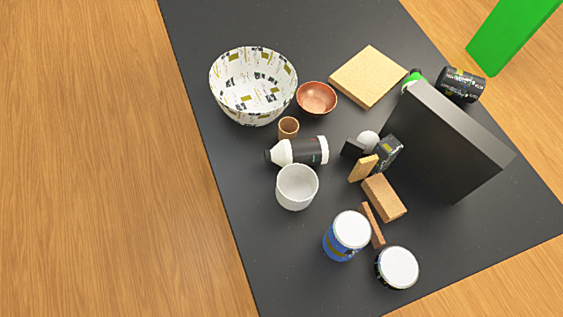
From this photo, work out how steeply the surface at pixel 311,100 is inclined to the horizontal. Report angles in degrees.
2
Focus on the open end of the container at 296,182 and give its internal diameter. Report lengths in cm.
8.7
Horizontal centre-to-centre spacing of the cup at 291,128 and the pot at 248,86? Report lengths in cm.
13.9
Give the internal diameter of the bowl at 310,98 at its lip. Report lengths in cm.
10.3
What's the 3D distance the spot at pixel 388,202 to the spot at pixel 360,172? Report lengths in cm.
9.0
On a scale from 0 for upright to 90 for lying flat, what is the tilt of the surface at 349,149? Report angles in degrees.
0
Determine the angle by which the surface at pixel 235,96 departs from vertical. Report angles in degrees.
90
